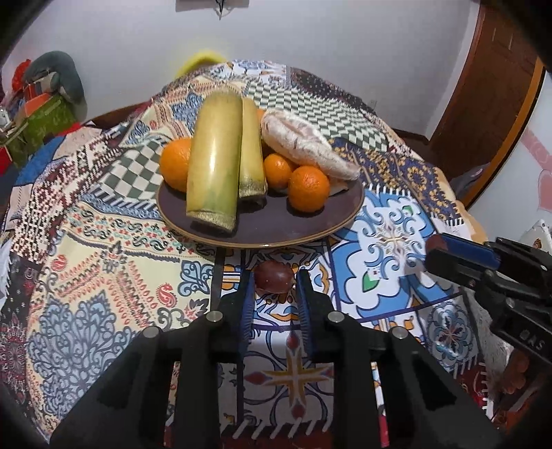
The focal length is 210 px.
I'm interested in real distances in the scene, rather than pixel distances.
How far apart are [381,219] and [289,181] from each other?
3.82 inches

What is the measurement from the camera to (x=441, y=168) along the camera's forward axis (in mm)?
1479

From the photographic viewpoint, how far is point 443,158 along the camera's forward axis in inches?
57.65

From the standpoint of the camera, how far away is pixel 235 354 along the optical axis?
6.4 cm

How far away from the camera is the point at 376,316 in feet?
0.423

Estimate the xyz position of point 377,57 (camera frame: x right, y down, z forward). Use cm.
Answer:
(72.2, -118.7, 104.5)

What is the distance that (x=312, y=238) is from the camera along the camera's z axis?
12.8 cm

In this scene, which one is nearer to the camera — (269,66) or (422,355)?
(422,355)

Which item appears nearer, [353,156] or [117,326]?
[117,326]

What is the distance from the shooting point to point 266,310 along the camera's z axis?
0.130 m

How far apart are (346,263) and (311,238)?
0.048m

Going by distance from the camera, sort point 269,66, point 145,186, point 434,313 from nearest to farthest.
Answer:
point 434,313 < point 145,186 < point 269,66

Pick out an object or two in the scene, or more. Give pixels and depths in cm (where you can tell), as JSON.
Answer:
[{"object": "brown plate", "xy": [311, 228]}, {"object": "dark red jujube", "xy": [274, 276], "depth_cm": 12.7}, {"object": "wooden door", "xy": [490, 104]}, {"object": "peeled pomelo", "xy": [306, 143], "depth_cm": 15.8}]

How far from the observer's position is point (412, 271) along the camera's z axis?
15.1 centimetres

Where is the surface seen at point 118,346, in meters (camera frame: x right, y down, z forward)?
(-0.102, 0.080, 0.090)

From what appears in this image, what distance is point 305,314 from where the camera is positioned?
86 mm

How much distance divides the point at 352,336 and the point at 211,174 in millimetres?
120

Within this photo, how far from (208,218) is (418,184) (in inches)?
11.62
